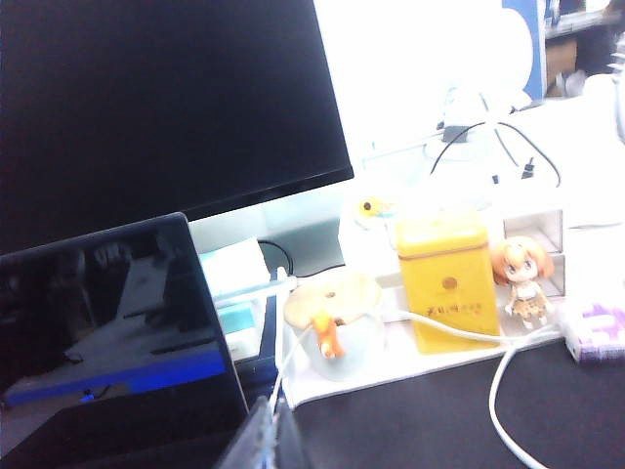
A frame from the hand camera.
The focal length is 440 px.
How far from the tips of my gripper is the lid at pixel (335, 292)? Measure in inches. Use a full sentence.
The separation between the fingertips and the lid at pixel (335, 292) measures 14.7in.
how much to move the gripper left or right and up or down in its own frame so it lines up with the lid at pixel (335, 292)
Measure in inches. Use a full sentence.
To line the gripper up with the lid at pixel (335, 292) in its own frame, it should move 0.8in right and 8.5in down.
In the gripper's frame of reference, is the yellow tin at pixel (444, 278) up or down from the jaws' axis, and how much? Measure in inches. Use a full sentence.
The TCP, moving up or down in the gripper frame to center on the yellow tin at pixel (444, 278), needs to go 7.1in down.
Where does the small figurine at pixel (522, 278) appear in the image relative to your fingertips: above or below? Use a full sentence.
The small figurine at pixel (522, 278) appears above the fingertips in the image.
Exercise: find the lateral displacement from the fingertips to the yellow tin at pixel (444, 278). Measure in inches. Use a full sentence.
The left-right offset of the yellow tin at pixel (444, 278) with respect to the end effector is 4.9in right.
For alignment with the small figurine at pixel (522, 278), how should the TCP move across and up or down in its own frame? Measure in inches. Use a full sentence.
To line the gripper up with the small figurine at pixel (522, 278) in its own frame, it should move 8.1in right and 7.4in down.
